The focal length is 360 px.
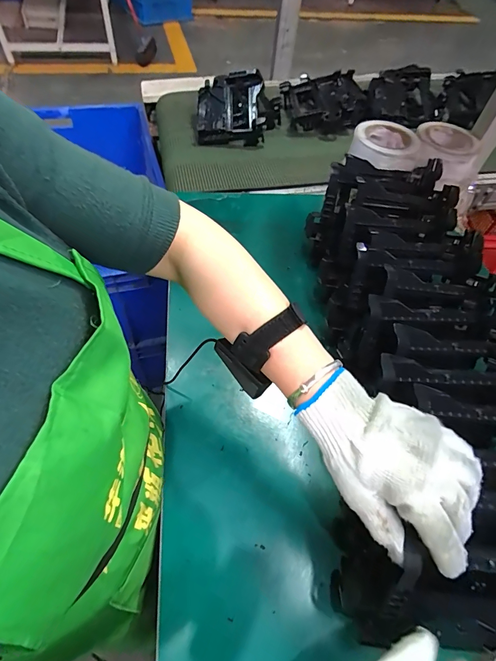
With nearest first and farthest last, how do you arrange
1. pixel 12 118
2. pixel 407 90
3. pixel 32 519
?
pixel 32 519 < pixel 12 118 < pixel 407 90

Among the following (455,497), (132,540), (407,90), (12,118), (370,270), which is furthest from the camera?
(407,90)

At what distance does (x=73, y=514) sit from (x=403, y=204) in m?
0.584

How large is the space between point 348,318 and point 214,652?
0.403 meters

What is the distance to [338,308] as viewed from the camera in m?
0.508

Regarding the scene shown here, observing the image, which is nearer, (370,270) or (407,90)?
(370,270)

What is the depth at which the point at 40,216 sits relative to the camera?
25.2cm

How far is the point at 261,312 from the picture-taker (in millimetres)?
326

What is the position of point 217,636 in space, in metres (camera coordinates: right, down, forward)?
(-0.031, 0.312, 0.371)

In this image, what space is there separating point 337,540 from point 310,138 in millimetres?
908

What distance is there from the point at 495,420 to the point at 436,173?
416mm

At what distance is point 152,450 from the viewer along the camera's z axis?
0.422 m

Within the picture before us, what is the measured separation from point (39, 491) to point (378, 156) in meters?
0.651

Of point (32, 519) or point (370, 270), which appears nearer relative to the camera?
point (32, 519)

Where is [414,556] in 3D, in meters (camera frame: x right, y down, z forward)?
(0.130, 0.176, 0.284)

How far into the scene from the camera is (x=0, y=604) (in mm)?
178

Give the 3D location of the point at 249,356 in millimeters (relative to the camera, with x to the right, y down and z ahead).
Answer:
(2, 24, 338)

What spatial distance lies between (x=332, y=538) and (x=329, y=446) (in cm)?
18.7

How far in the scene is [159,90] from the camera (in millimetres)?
1052

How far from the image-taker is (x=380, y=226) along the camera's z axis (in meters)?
0.537

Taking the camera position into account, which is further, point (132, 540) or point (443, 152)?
point (443, 152)

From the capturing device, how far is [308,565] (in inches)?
15.97

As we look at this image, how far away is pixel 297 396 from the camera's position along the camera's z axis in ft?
1.048
